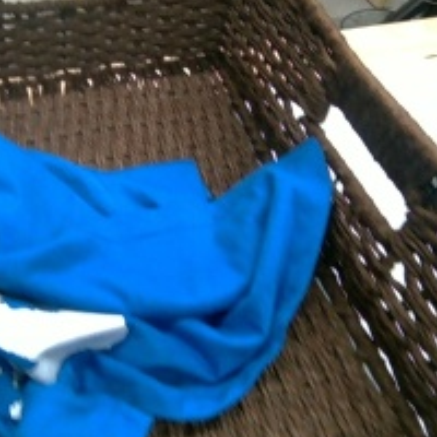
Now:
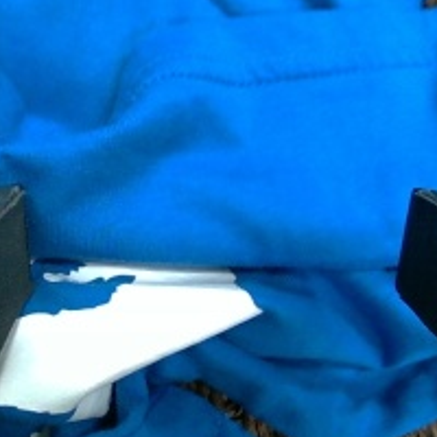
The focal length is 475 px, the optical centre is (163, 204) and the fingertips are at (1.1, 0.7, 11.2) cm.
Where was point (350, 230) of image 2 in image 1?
[175, 290]
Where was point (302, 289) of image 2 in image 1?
[156, 325]
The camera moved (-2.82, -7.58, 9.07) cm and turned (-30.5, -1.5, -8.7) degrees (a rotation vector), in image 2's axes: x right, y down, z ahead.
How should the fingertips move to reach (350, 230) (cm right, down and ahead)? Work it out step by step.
Match in image 1: (175, 290)
Lens distortion: small
With the camera's turn undone = (175, 290) rotated by (30.5, 1.5, 8.7) degrees = (195, 32)
Parallax in y = 32 - 230 = -198 px
Pixels from centre = 32 - 204 = -172 px
Depth = (focal length * move down - pixels from centre * move ahead) / parallax = (475 * (-7.58) - (-172) * 9.07) / (-198) = (-3600.5 - (-1560.04)) / (-198) = -2040.46 / (-198) = 10.3 cm
Right of the camera = (x - centre x) * depth / focal length = (350 - 163) * 10.3 / 475 = 4.1 cm
Down from the camera = (y - centre y) * depth / focal length = (230 - 204) * 10.3 / 475 = 0.6 cm
Offset = (right, down, depth) - fingertips = (4.1, 0.6, 10.3) - (1.1, 0.7, 11.2) = (3.0, -0.1, -0.9) cm
Between the fingers? maybe
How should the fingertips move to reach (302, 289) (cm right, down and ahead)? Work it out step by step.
Match in image 1: (156, 325)
Lens distortion: small
With the camera's turn undone = (156, 325) rotated by (30.5, 1.5, 8.7) degrees = (170, 65)
Parallax in y = 65 - 289 = -224 px
Pixels from centre = 65 - 204 = -139 px
Depth = (focal length * move down - pixels from centre * move ahead) / parallax = (475 * (-7.58) - (-139) * 9.07) / (-224) = (-3600.5 - (-1260.73)) / (-224) = -2339.77 / (-224) = 10.4 cm
Right of the camera = (x - centre x) * depth / focal length = (302 - 163) * 10.4 / 475 = 3.0 cm
Down from the camera = (y - centre y) * depth / focal length = (289 - 204) * 10.4 / 475 = 1.9 cm
Offset = (right, down, depth) - fingertips = (3.0, 1.9, 10.4) - (1.1, 0.7, 11.2) = (1.9, 1.2, -0.8) cm
Between the fingers? yes
